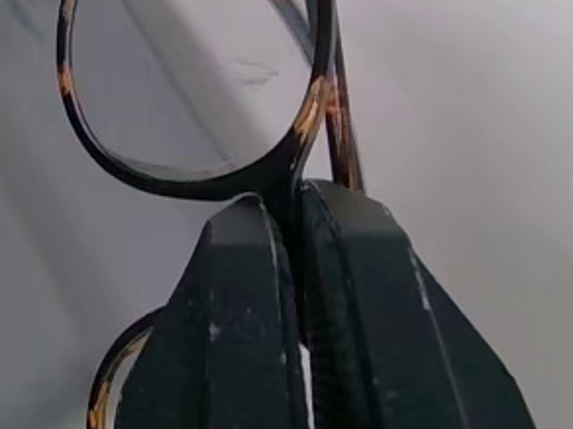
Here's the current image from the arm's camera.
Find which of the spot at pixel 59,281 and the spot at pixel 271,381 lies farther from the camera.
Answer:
The spot at pixel 59,281
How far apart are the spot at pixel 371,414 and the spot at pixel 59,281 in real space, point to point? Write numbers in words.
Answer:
Six inches
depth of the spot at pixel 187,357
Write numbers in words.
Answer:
Three inches
